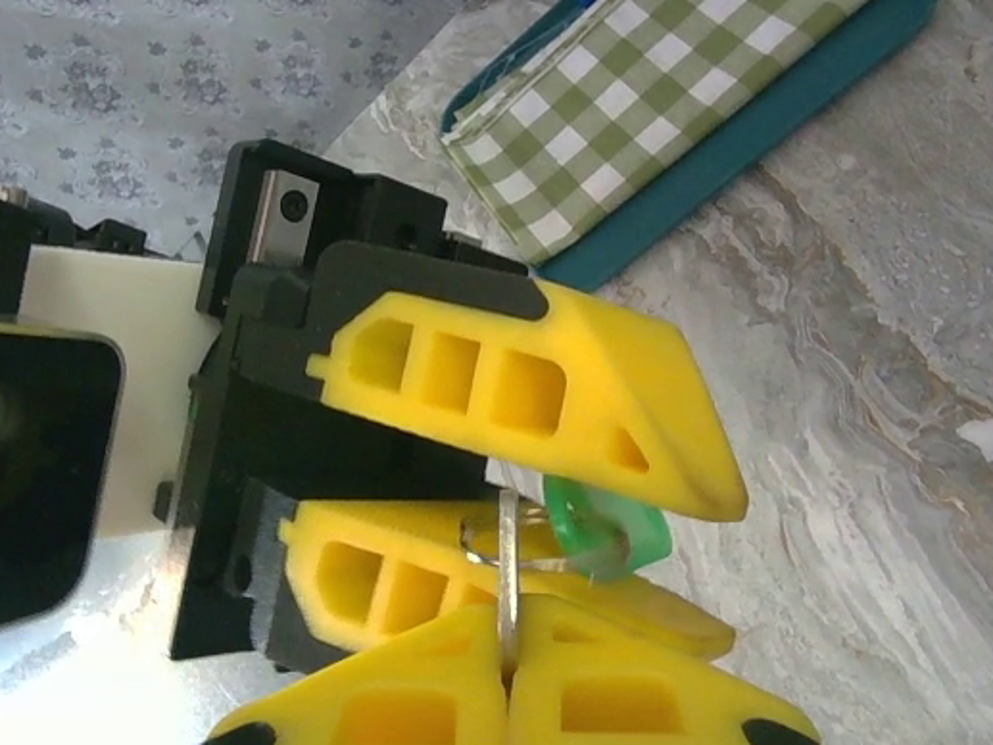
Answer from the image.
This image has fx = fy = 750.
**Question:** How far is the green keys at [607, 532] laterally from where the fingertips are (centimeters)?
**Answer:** right 1.6 centimeters

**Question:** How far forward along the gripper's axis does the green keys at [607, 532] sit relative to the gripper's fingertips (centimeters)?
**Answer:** roughly 2.2 centimeters

